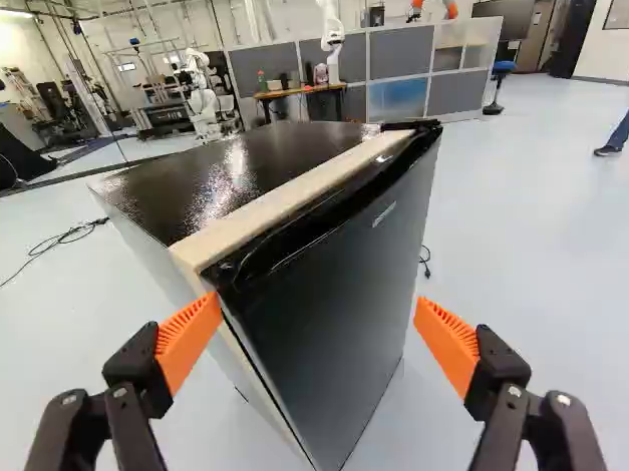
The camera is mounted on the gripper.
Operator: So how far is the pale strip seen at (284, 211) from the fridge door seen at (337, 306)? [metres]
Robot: 0.150 metres.
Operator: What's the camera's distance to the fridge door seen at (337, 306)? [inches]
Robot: 12.3 inches.
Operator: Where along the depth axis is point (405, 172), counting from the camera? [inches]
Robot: 13.7 inches.
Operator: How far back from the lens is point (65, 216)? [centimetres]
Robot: 225.8 centimetres.
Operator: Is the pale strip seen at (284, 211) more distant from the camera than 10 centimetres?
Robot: Yes.
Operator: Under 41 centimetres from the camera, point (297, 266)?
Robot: Yes.
